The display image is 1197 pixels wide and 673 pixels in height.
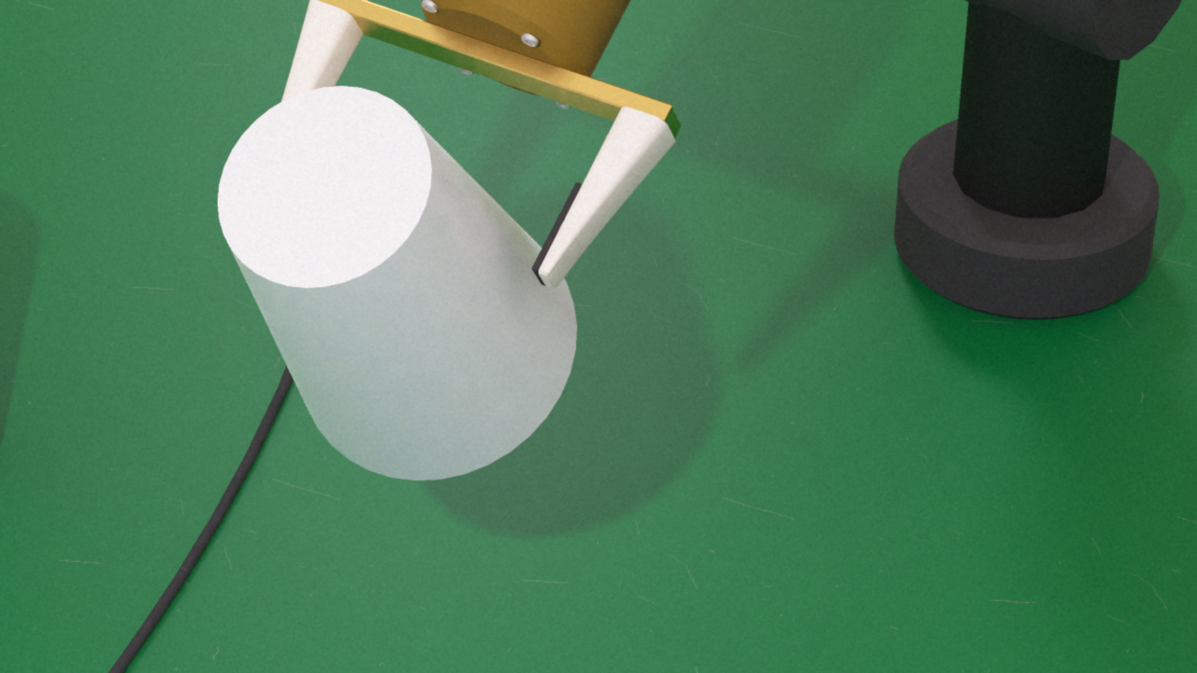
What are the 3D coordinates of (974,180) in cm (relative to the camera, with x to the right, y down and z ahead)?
(14.3, -5.9, 127.5)

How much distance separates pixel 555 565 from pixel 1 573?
0.623 ft

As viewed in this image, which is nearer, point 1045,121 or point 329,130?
point 329,130

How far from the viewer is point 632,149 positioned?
96.3cm

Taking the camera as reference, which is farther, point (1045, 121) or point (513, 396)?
point (1045, 121)

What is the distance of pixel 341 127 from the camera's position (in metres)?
0.932

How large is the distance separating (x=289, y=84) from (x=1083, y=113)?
36.6cm

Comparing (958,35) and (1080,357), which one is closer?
(1080,357)

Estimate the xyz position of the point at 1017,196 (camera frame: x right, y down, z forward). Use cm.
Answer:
(15.8, -5.3, 126.6)

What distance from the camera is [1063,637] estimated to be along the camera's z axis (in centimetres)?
113.5

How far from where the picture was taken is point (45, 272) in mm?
1295

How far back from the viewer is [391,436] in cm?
98.5

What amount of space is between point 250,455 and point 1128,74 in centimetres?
43.7

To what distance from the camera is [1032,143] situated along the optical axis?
1.250 metres

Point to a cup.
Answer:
(393, 286)

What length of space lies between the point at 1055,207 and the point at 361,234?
42.4 cm

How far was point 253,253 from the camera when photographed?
92.2 centimetres

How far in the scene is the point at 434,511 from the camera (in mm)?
1183
